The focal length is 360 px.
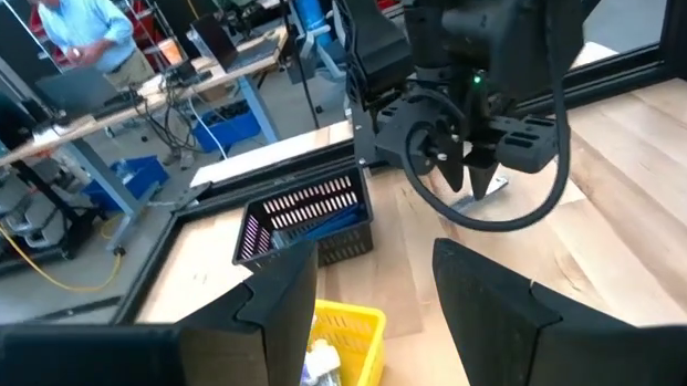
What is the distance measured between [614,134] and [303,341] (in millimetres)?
463

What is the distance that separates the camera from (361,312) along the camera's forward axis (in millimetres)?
266

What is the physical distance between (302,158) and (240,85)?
1629mm

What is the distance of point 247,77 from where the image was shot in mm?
2006

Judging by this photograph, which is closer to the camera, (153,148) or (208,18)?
(208,18)

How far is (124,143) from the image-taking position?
3.833 m

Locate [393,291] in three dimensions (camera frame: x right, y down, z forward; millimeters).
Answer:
(47, 94, 340)

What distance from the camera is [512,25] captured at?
0.195 m

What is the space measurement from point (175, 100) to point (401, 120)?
67.94 inches

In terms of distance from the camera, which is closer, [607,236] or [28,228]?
[607,236]

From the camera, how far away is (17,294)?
2295 mm

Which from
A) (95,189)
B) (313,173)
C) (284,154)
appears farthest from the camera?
(95,189)

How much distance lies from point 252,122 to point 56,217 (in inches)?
58.59

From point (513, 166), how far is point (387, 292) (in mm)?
160

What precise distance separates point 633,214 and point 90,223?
3.160m

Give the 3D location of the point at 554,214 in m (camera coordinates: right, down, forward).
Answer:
(0.207, 0.021, 0.347)

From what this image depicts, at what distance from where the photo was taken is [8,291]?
236.9 cm

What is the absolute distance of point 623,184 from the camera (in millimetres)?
347

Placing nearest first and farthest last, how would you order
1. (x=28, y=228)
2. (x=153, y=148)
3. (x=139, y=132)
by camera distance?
(x=28, y=228), (x=153, y=148), (x=139, y=132)

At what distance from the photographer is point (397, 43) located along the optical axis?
1.376ft

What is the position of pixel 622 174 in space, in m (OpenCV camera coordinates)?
(0.282, -0.019, 0.358)

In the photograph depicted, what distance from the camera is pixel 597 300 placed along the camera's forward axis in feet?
0.889

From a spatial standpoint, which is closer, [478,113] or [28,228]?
[478,113]
